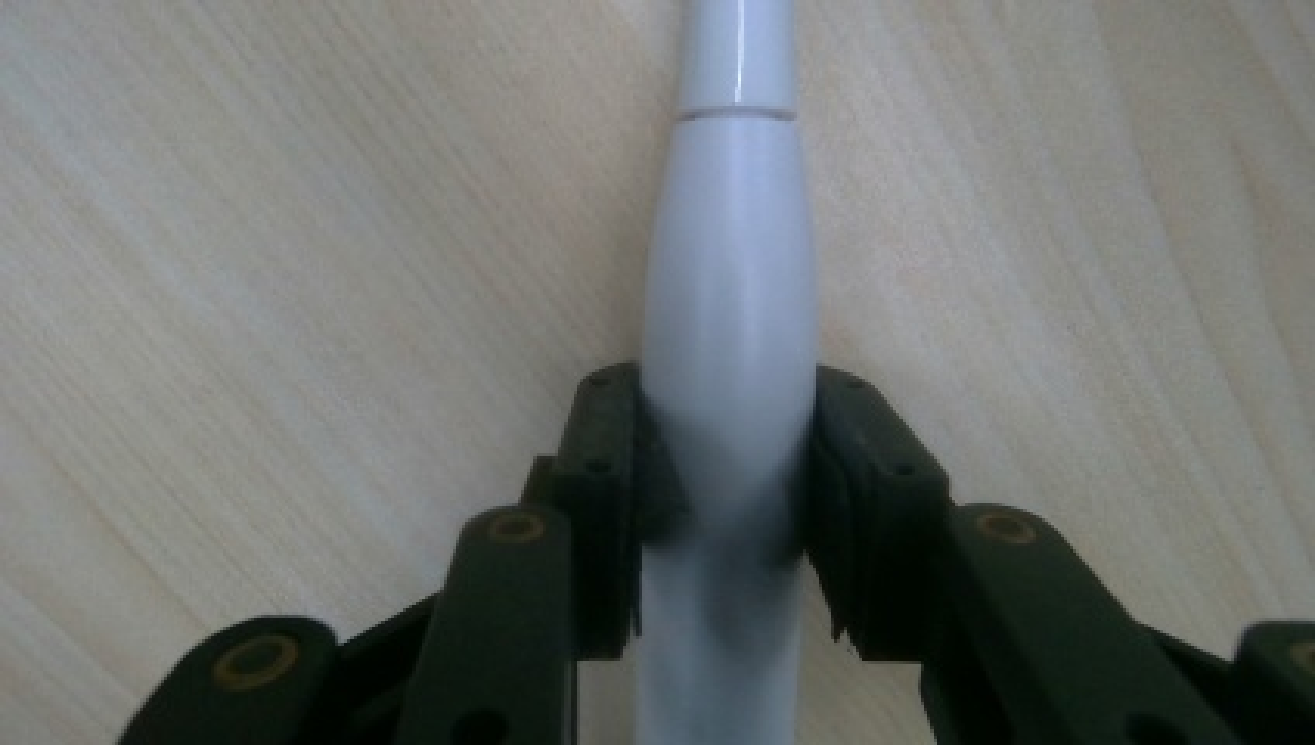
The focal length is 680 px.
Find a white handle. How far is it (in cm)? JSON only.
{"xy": [730, 311], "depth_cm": 7.7}
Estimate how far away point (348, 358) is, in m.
0.112
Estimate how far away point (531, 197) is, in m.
0.106
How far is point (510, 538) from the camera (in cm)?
6.6
